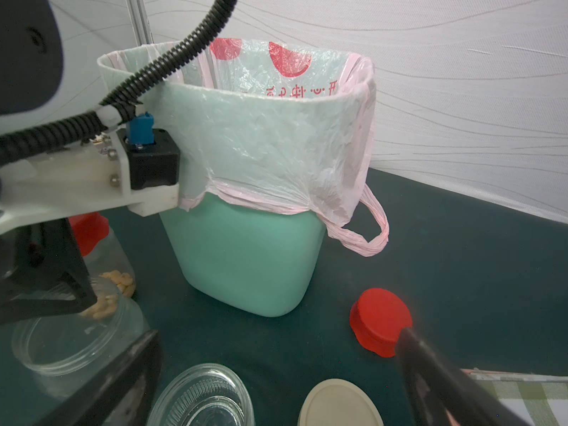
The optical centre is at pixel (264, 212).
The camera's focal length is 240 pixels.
Prompt: Report the 3D vector pointing from the gripper's fingertips to the round beige lid. Axes: x right, y down, z forward. Units: mm.
Response: [60, 130, 140]

